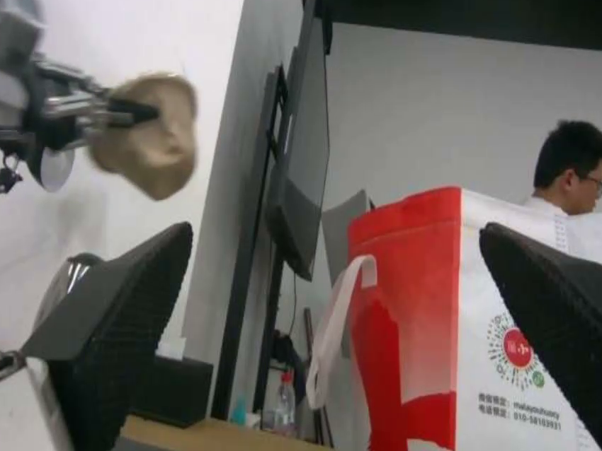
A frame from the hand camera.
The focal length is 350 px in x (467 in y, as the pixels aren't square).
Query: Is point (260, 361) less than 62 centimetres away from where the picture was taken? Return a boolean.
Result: false
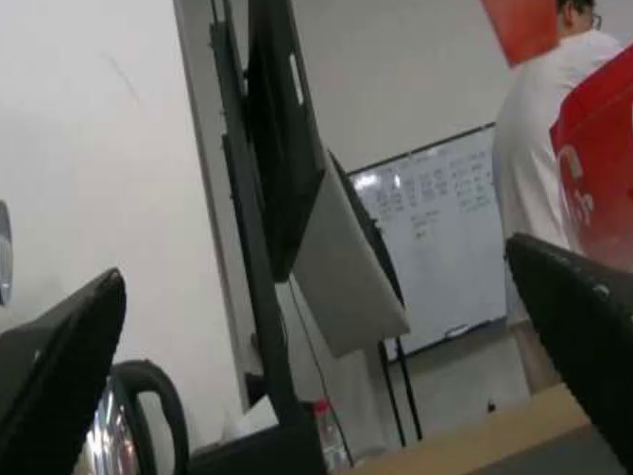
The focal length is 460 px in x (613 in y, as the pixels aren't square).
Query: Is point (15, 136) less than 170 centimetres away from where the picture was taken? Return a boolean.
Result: true
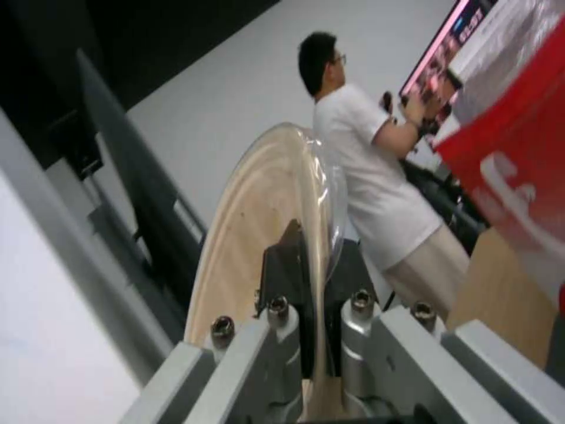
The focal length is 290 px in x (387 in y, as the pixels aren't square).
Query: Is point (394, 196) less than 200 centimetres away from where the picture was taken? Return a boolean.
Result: true
